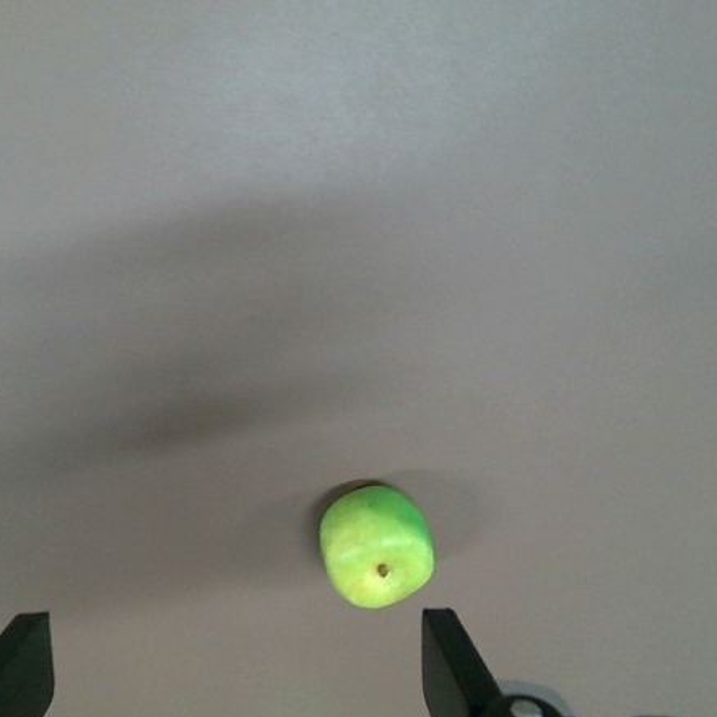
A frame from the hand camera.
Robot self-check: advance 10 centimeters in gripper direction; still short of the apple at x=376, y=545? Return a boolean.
true

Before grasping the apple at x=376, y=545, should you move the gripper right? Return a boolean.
true

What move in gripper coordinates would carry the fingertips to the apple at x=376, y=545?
right by 7.8 centimeters / down by 7.1 centimeters / forward by 24.7 centimeters

